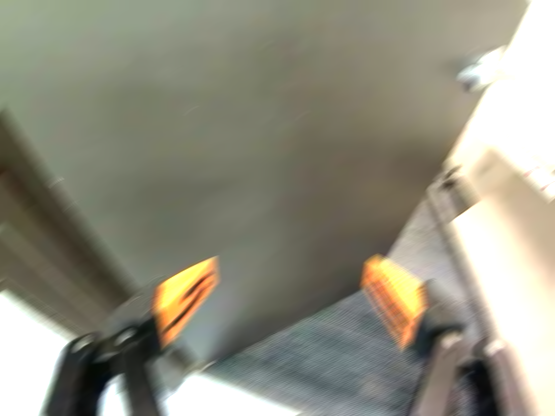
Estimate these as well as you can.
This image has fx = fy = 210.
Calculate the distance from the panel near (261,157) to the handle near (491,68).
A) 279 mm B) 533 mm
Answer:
B
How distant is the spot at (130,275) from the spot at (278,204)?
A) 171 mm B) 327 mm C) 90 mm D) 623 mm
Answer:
B
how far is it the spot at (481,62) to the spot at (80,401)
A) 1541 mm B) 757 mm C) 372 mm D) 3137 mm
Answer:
B
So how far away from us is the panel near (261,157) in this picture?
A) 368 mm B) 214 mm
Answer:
A
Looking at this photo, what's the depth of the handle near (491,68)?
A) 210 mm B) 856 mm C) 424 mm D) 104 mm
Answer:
C
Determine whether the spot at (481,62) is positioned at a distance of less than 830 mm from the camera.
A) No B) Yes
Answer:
B
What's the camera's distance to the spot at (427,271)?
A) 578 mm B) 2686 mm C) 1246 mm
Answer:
C
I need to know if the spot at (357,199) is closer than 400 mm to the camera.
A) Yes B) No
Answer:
B
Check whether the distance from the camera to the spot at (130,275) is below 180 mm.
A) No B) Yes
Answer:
A
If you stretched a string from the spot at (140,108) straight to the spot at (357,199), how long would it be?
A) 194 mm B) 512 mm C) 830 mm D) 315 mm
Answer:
B
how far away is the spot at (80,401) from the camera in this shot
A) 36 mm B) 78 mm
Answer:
B
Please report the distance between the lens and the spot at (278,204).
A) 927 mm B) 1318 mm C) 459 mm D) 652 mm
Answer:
C
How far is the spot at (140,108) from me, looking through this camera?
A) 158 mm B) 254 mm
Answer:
B
